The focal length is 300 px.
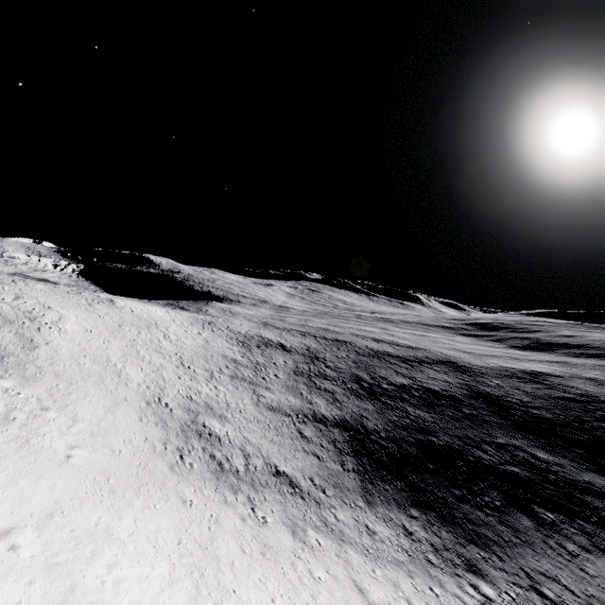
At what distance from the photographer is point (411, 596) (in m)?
20.3

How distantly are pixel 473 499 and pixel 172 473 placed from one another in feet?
97.9

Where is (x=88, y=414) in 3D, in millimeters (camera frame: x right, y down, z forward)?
(-18779, 9825, 26531)

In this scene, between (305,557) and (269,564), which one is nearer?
(269,564)

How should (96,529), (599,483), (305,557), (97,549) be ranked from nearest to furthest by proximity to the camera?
(97,549)
(96,529)
(305,557)
(599,483)

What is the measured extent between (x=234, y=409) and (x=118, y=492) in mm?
18356

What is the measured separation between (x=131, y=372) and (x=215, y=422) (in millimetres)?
11817

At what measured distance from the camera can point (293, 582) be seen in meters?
18.6

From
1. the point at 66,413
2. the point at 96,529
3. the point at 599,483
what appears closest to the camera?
the point at 96,529

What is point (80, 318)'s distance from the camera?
137 ft

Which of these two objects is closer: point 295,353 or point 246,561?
point 246,561

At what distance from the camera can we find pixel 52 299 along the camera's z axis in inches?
1698

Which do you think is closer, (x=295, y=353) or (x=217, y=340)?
(x=217, y=340)

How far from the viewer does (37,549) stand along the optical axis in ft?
45.2

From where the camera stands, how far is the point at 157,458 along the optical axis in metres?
25.9

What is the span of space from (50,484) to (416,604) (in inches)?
953

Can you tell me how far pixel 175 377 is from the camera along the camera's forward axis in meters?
40.1

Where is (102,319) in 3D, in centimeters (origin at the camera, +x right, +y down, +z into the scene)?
(-2982, 247, 4512)

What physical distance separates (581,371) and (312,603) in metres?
88.4

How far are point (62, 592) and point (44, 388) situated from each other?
65.2 ft

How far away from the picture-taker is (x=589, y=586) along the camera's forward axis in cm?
2259

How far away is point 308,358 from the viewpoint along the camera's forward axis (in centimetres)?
6569

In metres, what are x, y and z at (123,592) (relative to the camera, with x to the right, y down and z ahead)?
(-8.01, 12.96, 13.53)
